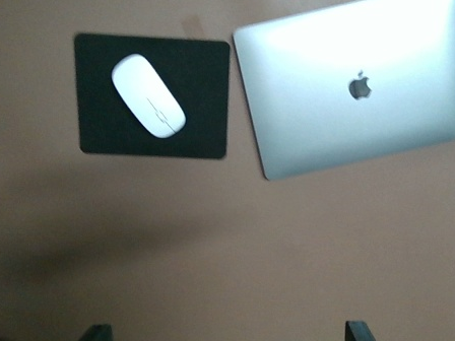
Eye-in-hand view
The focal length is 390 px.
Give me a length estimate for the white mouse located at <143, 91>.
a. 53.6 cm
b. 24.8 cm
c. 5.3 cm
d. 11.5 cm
d. 11.5 cm
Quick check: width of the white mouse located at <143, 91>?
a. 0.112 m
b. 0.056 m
b. 0.056 m
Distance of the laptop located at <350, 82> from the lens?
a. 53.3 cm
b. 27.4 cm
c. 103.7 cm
a. 53.3 cm
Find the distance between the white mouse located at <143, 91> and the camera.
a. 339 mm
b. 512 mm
b. 512 mm
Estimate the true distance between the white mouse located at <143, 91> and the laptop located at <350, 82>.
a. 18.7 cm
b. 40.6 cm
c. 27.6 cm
c. 27.6 cm
